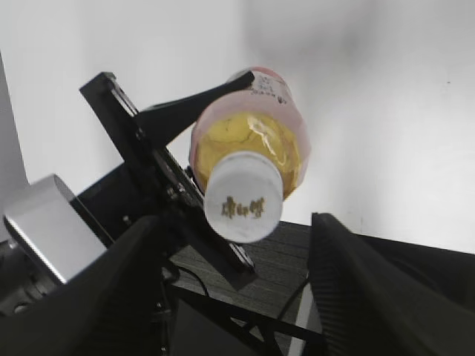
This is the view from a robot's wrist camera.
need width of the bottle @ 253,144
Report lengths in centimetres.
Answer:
Looks like 5.8 cm.
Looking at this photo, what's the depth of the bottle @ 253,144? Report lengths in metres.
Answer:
It's about 0.150 m away.
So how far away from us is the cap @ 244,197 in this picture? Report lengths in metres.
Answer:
0.128 m.
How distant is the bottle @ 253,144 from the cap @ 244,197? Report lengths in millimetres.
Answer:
They're about 30 mm apart.
